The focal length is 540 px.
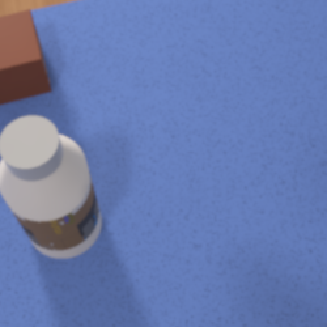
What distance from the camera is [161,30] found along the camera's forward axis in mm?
424

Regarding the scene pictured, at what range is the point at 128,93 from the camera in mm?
397

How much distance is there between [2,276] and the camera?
330 millimetres

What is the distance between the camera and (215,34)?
42.1 cm

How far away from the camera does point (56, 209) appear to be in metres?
0.275

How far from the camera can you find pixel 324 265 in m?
0.334

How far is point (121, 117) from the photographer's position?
0.387 m
